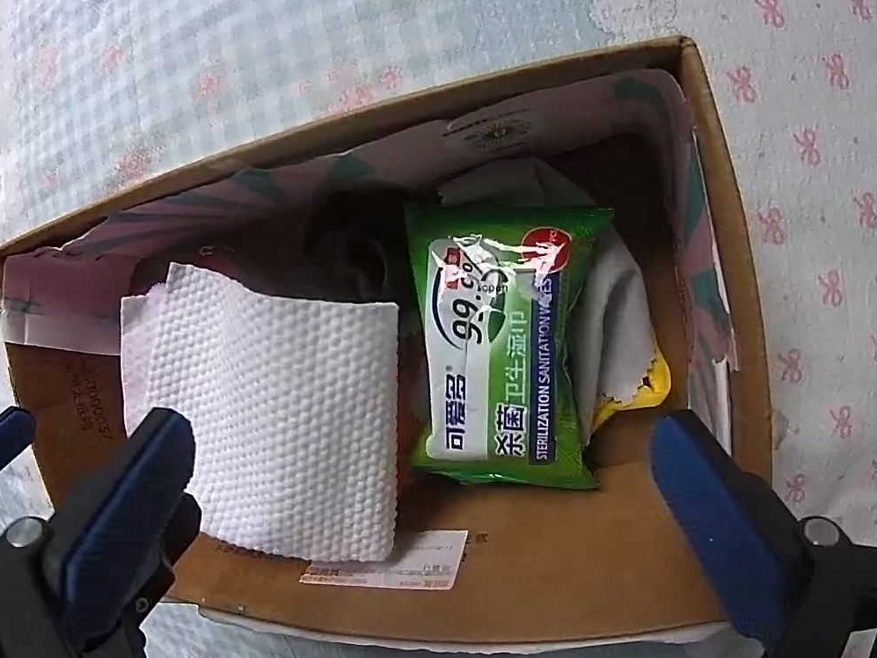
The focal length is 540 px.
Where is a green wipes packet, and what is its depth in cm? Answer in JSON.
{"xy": [498, 278], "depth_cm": 18.0}
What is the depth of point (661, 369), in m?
0.195
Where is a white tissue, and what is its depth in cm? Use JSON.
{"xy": [283, 385], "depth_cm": 17.0}
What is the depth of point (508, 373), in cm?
17.6
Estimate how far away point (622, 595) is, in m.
0.143
